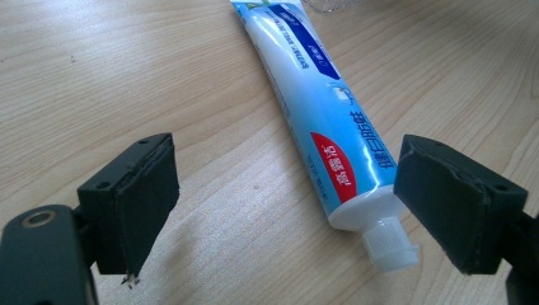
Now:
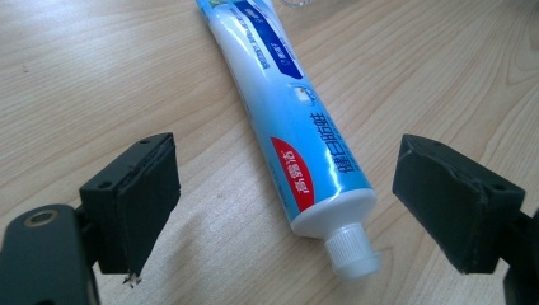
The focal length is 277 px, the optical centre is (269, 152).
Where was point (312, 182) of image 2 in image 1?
[354, 175]
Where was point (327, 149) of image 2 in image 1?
[367, 145]
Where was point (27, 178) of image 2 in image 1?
[76, 160]
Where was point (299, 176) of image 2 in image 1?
[340, 169]
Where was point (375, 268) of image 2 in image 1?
[414, 260]
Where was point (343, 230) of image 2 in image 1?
[381, 223]
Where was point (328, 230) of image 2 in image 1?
[366, 222]
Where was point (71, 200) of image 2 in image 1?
hidden
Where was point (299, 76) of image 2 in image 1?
[337, 77]
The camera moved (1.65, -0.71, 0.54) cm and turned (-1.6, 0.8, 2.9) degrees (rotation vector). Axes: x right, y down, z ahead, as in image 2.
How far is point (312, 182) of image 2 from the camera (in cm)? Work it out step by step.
Same point in image 1: (354, 175)
Lens distortion: small
Corrected for the turn = (354, 175) rotated by (1.6, -0.8, -2.9) degrees = (350, 163)
Parallax in x = 350 − 312 = 38 px
Pixels from centre = 350 − 269 = 81 px
Depth = (focal length × move right − pixels from centre × move ahead) / parallax = (277 × 1.65 − 81 × 0.54) / 38 = (457.05 − 43.74) / 38 = 413.31 / 38 = 10.9 cm
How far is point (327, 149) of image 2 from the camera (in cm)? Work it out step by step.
Same point in image 1: (367, 145)
Lens distortion: small
Corrected for the turn = (367, 145) rotated by (1.6, -0.8, -2.9) degrees = (362, 132)
Parallax in x = 362 − 327 = 35 px
Pixels from centre = 362 − 269 = 93 px
Depth = (focal length × move right − pixels from centre × move ahead) / parallax = (277 × 1.65 − 93 × 0.54) / 35 = (457.05 − 50.22) / 35 = 406.83 / 35 = 11.6 cm
